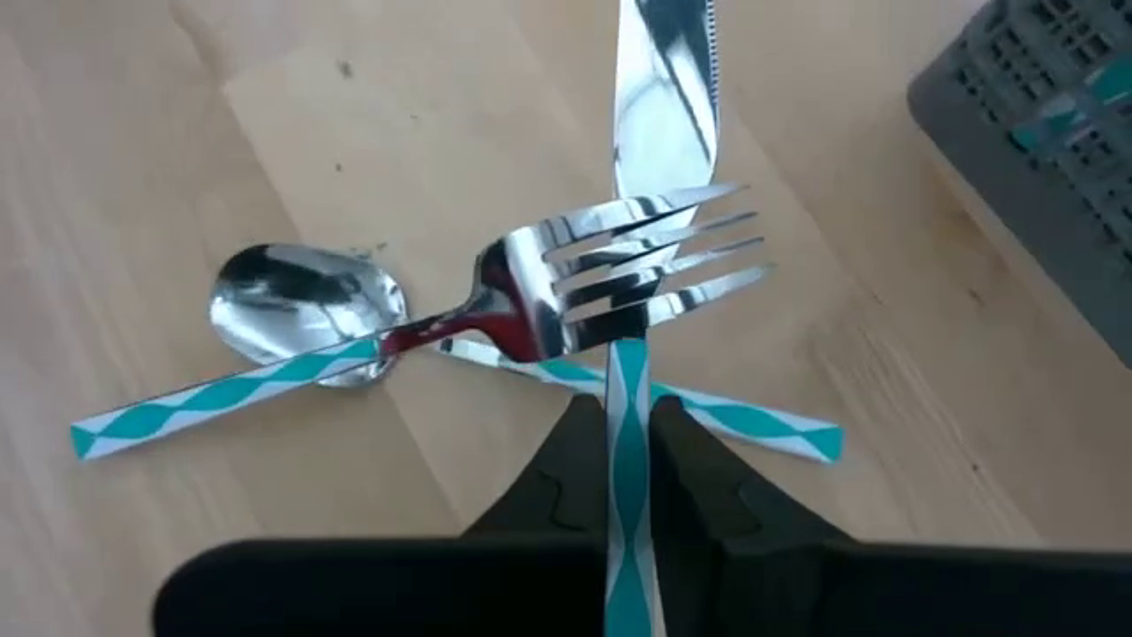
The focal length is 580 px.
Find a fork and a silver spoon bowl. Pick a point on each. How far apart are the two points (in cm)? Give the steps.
Fork: pixel (520, 303), depth: about 9.1 cm
Silver spoon bowl: pixel (305, 298), depth: about 16.2 cm
Offset across the image: about 6.8 cm
Depth offset = 16.2 - 9.1 = 7.1 cm
Straight-line distance = sqrt(offset across the image^2 + depth offset^2) = sqrt(6.8^2 + 7.1^2) = 9.8 cm
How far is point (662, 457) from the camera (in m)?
0.08
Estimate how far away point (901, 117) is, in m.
0.19
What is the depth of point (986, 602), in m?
0.04
